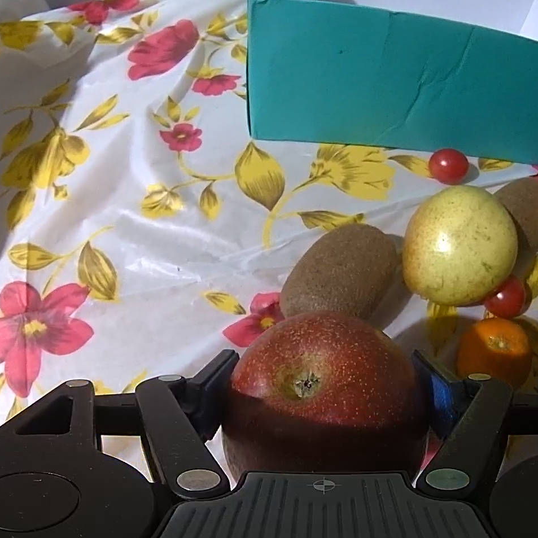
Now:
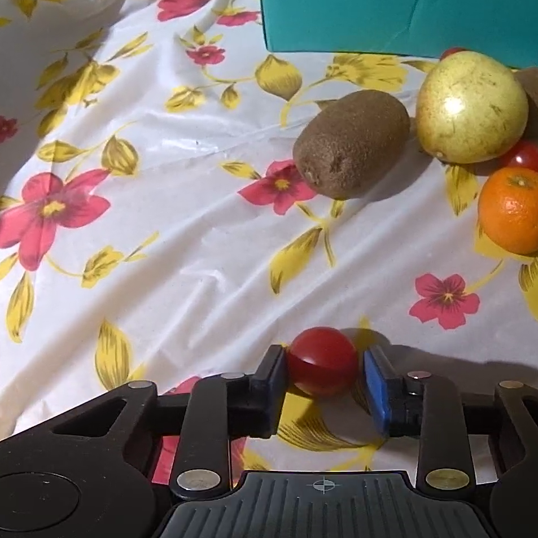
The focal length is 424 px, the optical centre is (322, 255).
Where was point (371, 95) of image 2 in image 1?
[362, 237]
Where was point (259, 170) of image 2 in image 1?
[244, 303]
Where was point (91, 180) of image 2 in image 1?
[70, 299]
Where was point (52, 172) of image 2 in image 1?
[27, 282]
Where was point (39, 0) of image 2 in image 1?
[0, 47]
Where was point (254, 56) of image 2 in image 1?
[234, 143]
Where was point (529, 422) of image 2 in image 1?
on the gripper
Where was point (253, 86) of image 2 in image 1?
[233, 188]
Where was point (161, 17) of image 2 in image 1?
[132, 73]
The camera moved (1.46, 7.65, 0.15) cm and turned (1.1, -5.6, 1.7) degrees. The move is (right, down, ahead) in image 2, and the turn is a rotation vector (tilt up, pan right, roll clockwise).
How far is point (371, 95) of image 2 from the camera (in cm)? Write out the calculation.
Match in image 1: (362, 237)
Lens distortion: too large to triangulate
Depth by eye: about 20.7 cm
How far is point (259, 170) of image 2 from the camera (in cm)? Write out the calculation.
Match in image 1: (244, 303)
Lens distortion: small
With the camera's turn undone = (244, 303) rotated by (-1.1, 5.6, -1.7) degrees = (288, 312)
Parallax in y = 312 - 170 = 142 px
Pixels from centre = 312 - 255 = 57 px
Depth = (focal length * move down - pixels from centre * move ahead) / parallax = (424 * 7.65 - 57 * 0.15) / 142 = (3243.6 - 8.55) / 142 = 3235.05 / 142 = 22.8 cm
